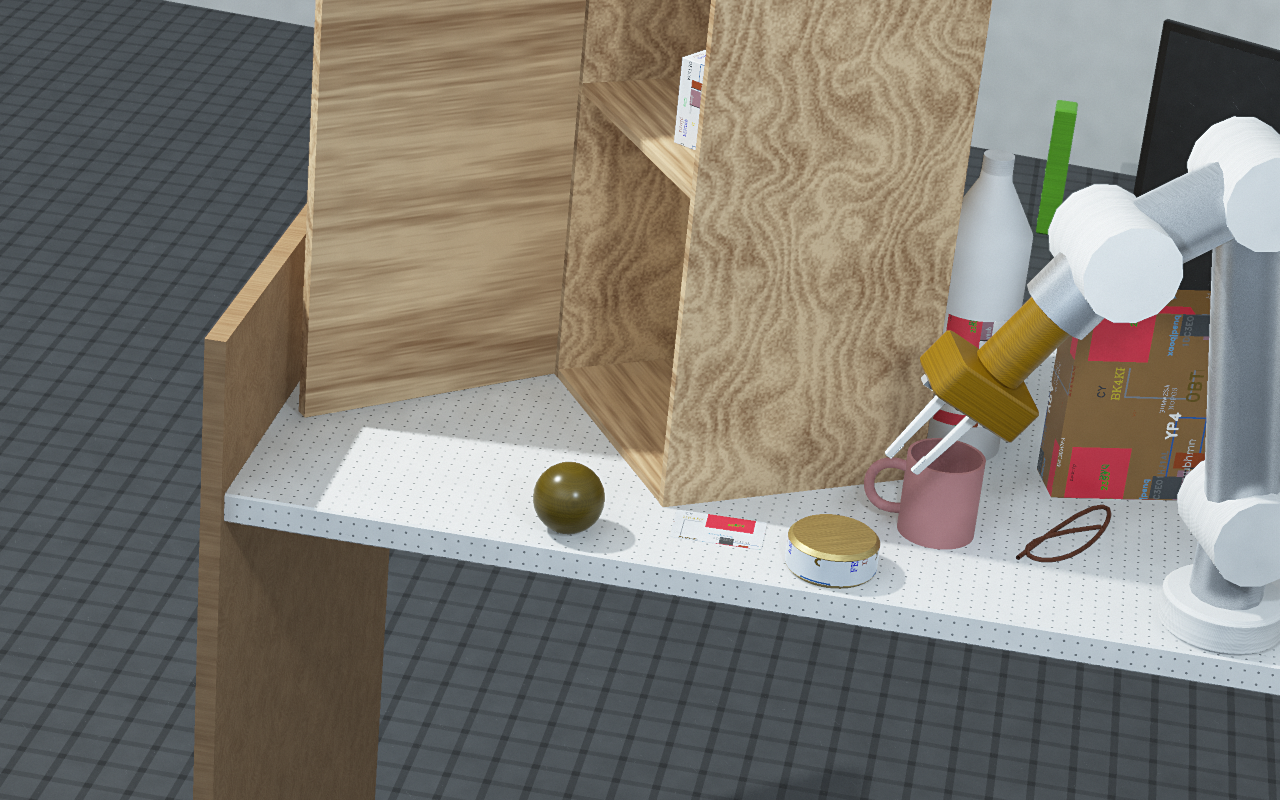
- estimated depth of the card @ (x=718, y=529): 8.9 feet
- the box @ (x=1129, y=406) camera distance: 9.2 feet
- the can @ (x=832, y=551) to the point at (x=991, y=26) straight line: 12.4 feet
- the point at (x=379, y=367) z-depth: 9.4 feet
- the point at (x=991, y=26) camera range: 20.5 feet
